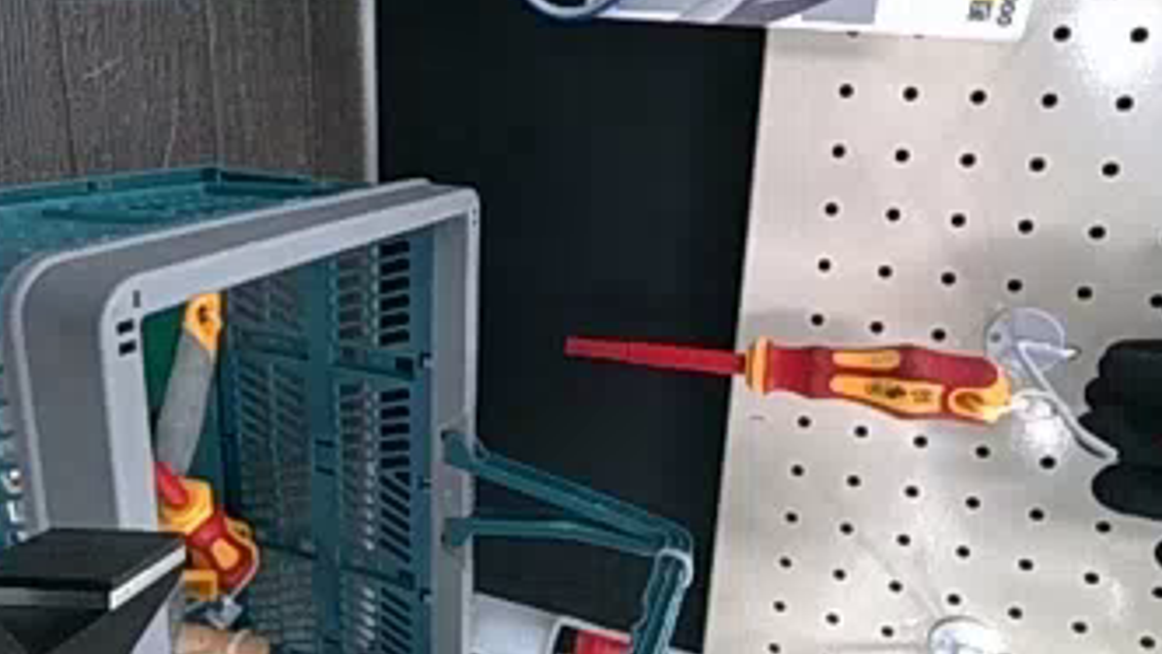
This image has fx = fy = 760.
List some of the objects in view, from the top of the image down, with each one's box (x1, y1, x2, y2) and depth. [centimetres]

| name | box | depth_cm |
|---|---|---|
| metal pegboard hook | [984, 308, 1116, 462] | 36.2 |
| red yellow screwdriver | [567, 336, 1012, 423] | 30.5 |
| red yellow screwdriver | [154, 462, 259, 602] | 38.3 |

